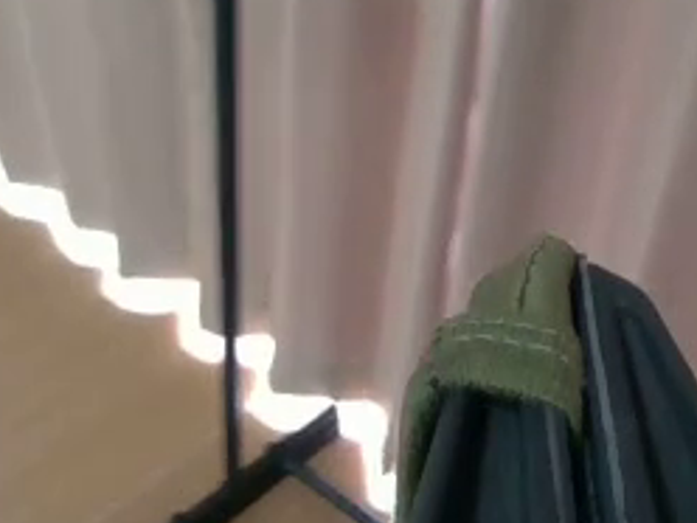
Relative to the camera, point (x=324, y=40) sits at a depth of 992 millimetres.
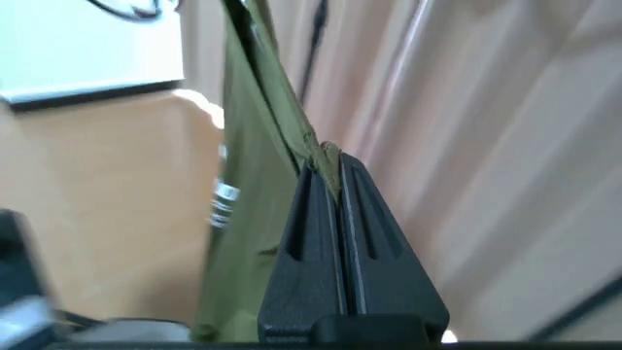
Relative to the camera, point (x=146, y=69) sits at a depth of 1810 millimetres.
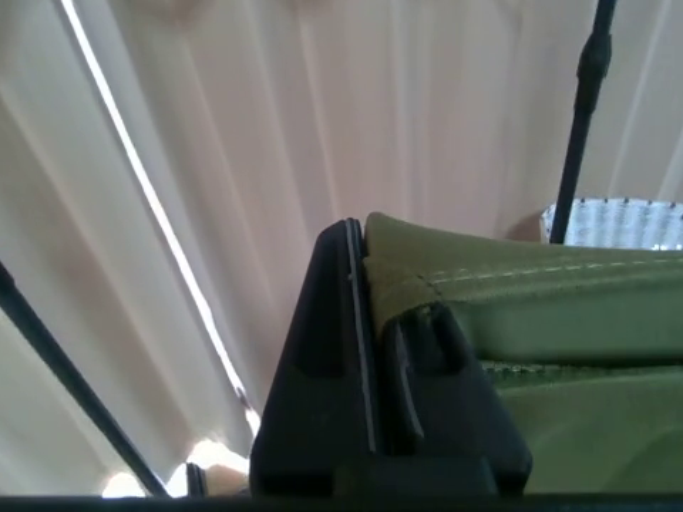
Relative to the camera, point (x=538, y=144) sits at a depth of 952 millimetres.
